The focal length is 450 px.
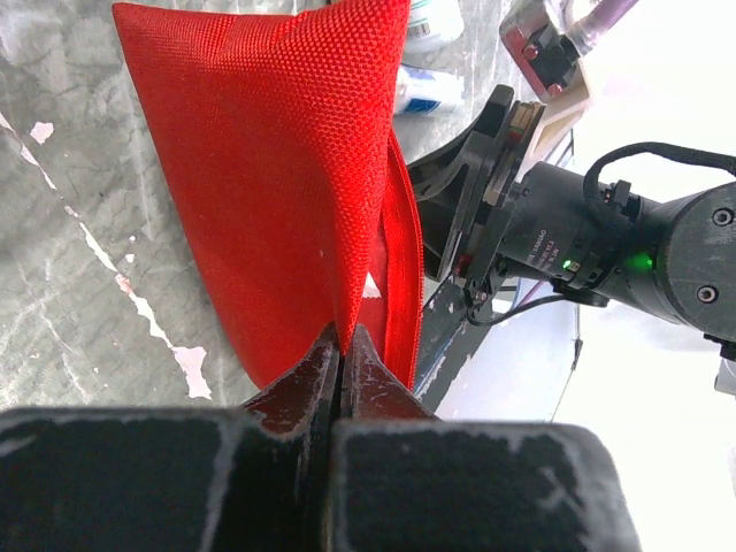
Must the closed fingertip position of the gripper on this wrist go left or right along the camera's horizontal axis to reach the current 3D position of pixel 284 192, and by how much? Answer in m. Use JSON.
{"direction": "left", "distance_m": 0.024}

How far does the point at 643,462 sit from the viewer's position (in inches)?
35.53

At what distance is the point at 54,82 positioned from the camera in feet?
0.567

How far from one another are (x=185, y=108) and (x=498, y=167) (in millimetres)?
143

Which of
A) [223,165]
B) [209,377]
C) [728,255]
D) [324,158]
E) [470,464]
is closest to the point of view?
[470,464]

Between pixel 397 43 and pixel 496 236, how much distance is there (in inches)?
6.28

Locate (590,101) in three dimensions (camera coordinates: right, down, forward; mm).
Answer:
(91, -72, 182)

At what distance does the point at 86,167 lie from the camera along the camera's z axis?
186 mm

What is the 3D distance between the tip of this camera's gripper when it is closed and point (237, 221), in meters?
0.062

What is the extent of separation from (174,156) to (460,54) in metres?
0.329

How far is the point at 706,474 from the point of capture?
852mm

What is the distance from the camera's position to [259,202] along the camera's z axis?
0.457 ft

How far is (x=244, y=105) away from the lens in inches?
4.28

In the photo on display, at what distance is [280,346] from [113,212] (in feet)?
0.311

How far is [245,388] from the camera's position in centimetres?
27.0

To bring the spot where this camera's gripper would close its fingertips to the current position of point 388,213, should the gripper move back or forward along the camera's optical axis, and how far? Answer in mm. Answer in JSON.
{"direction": "forward", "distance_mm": 19}

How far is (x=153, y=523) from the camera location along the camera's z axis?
3.0 cm

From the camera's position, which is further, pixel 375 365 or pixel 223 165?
pixel 223 165

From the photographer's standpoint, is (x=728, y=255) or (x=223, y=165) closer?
(x=223, y=165)

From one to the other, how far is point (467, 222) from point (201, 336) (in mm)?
155

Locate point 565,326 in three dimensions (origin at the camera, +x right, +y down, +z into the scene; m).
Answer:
(0.391, 0.093, 0.883)

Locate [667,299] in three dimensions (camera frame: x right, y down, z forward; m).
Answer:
(0.121, 0.008, 0.179)

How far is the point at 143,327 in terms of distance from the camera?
0.215m

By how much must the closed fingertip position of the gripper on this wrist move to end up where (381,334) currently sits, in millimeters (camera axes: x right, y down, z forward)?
(5, 5, 45)

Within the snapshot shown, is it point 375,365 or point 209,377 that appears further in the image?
point 209,377

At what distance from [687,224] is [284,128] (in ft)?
0.513

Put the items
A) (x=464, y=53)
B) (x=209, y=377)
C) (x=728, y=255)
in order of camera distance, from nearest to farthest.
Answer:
(x=728, y=255), (x=209, y=377), (x=464, y=53)
